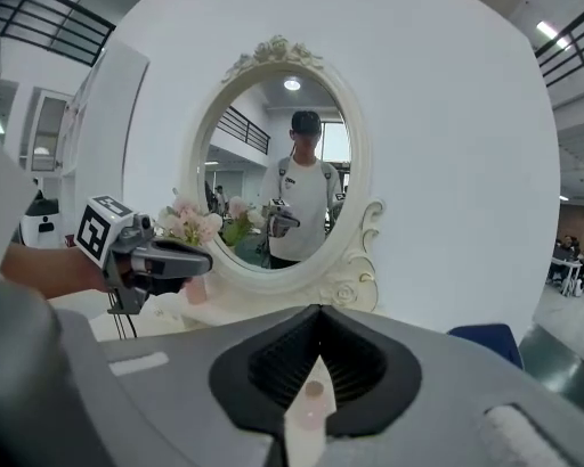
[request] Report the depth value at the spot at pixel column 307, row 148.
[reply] Estimated at 15.7 in.
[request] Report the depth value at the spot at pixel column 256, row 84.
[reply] Estimated at 15.5 in.
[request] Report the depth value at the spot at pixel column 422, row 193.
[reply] Estimated at 12.5 in.
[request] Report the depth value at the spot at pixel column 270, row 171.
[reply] Estimated at 17.5 in.
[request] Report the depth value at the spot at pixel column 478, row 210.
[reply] Estimated at 11.0 in.
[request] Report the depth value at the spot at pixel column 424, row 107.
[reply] Estimated at 10.7 in.
